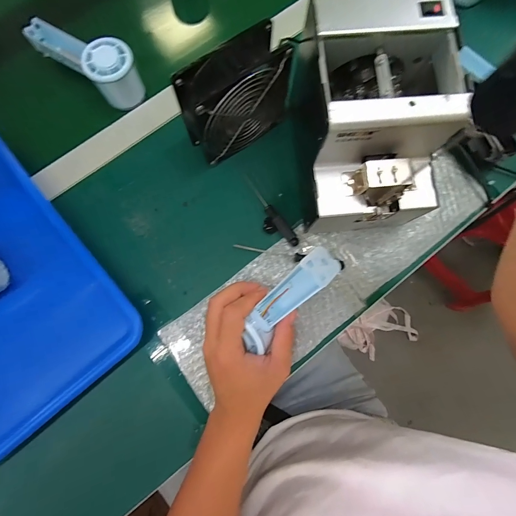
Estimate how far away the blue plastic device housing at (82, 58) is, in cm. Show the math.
Edges: (32, 18), (143, 101)
Actual size across the line of sight: about 17.5 cm
Apparent size = sqrt((143 - 32)^2 + (101 - 18)^2) = 139 px
Focal length: about 300 px
Depth = focal length * actual size / apparent size = 300 * 17.5 / 139 = 37.8 cm
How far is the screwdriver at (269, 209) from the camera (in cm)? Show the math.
Edges: (245, 177), (299, 243)
Actual size across the line of sight: about 10.6 cm
Apparent size = sqrt((299 - 245)^2 + (243 - 177)^2) = 85 px
Depth = focal length * actual size / apparent size = 300 * 10.6 / 85 = 37.4 cm
